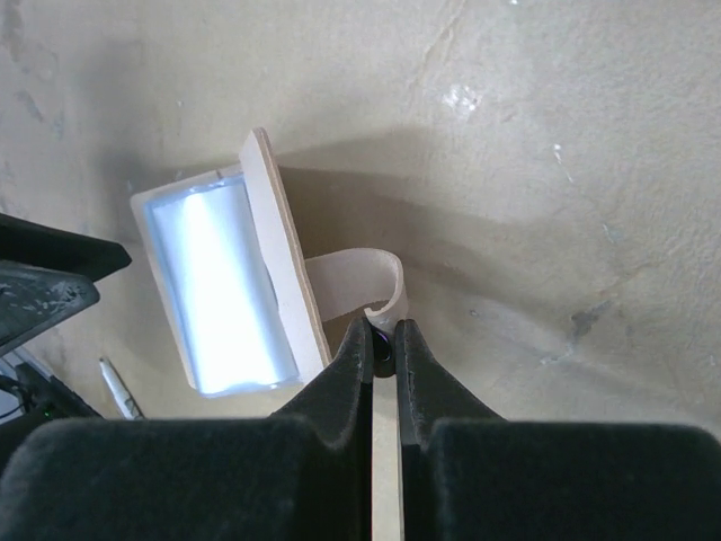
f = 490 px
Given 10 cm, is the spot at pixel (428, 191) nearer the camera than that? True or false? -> false
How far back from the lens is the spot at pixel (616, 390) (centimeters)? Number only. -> 14.0
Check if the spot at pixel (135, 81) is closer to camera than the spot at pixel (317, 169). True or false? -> false
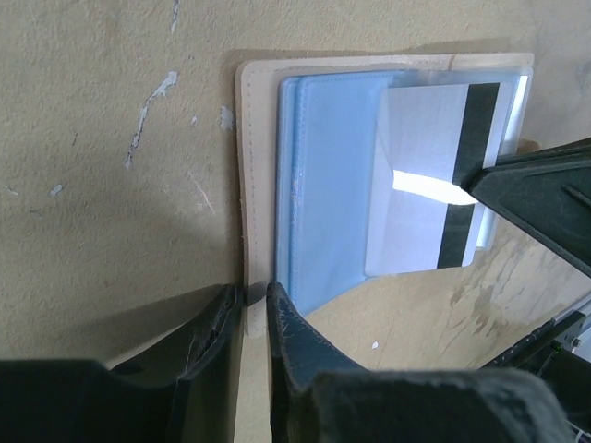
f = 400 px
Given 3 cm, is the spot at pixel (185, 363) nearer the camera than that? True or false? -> false
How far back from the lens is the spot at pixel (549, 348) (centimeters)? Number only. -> 42.3
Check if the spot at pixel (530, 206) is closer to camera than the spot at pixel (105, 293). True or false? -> false
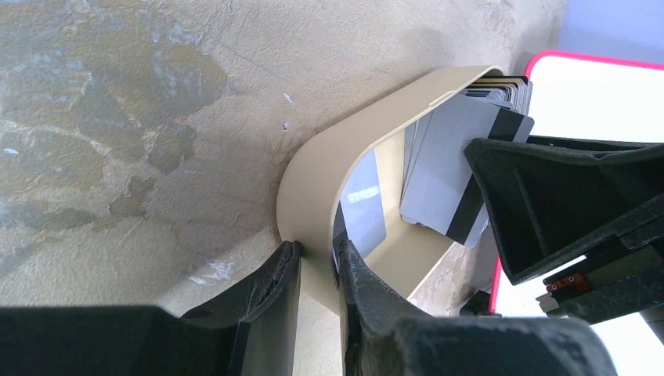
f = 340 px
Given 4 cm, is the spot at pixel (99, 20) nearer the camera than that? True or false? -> false
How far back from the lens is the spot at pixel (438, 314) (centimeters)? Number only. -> 34.8
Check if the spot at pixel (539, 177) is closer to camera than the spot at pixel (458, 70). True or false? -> true
